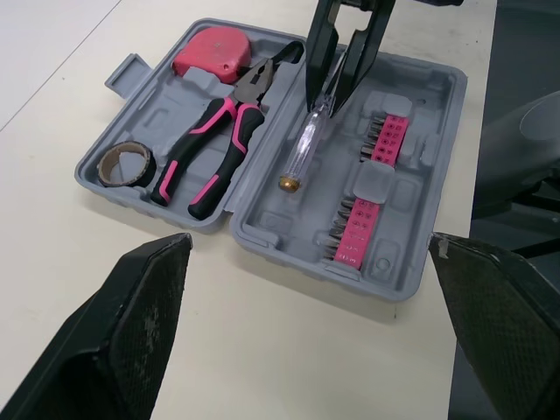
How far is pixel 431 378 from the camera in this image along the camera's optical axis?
0.614 ft

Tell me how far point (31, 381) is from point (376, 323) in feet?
0.588

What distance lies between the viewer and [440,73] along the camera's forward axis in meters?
0.266

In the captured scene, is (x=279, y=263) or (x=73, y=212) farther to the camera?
(x=73, y=212)

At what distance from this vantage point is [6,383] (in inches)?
7.75

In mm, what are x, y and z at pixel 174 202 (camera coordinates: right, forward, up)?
(-75, 239, 6)

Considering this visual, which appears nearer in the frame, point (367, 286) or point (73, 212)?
point (367, 286)

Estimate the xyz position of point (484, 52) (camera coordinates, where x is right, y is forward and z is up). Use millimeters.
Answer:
(178, 303, 141)

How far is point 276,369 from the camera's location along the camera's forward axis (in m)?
0.192

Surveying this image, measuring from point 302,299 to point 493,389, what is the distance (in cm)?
14.0

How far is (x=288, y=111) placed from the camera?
0.847 ft

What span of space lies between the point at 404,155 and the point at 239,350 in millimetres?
165

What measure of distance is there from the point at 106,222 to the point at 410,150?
0.218 meters

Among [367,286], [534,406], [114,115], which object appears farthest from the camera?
[114,115]

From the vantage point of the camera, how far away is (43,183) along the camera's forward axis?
0.856 feet

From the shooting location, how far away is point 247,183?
9.12 inches

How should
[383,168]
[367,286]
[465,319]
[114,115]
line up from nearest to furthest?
[465,319]
[367,286]
[383,168]
[114,115]

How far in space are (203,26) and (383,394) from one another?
329 millimetres

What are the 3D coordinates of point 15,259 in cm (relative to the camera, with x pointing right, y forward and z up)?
(-18.3, 23.3, -3.3)

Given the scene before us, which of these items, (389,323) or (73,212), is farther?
(73,212)

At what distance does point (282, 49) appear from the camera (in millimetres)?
303

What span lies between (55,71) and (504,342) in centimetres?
40.3

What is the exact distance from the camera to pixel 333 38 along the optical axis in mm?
216
